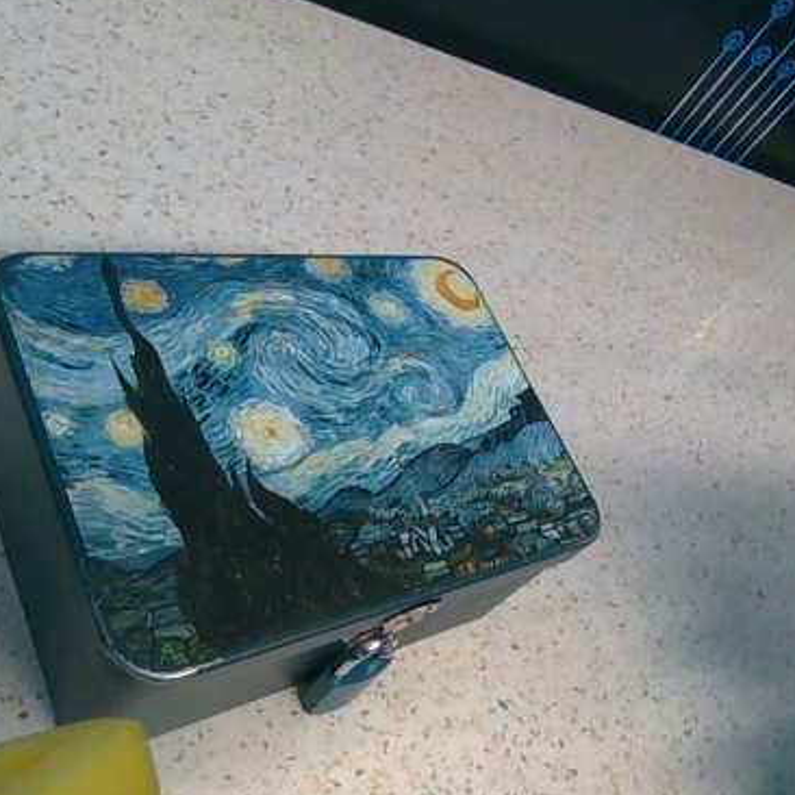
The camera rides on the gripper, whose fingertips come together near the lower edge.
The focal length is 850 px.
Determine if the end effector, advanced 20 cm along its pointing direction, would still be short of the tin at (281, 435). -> No.
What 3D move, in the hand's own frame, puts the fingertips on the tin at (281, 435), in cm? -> 7.1 cm left, 3.5 cm down, 15.5 cm forward.
